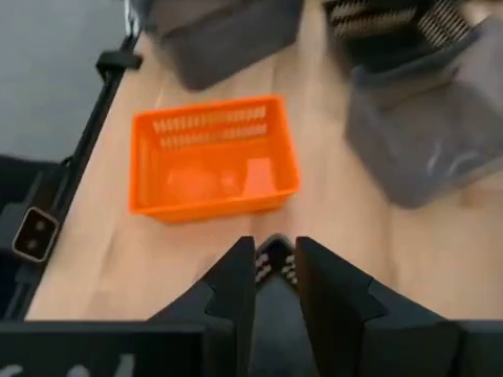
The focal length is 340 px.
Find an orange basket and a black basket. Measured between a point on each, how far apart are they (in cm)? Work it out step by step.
Orange basket: pixel (213, 161), depth ≈ 37.9 cm
Black basket: pixel (386, 32), depth ≈ 45.5 cm
Offset in the image plane ≈ 28.8 cm
Depth offset = 45.5 - 37.9 = 7.6 cm
Distance = √(offset in the image plane² + depth offset²) = √(28.8² + 7.6²) = 29.8 cm
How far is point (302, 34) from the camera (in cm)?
46.6
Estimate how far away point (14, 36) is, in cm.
159.1
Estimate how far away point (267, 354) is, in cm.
29.0
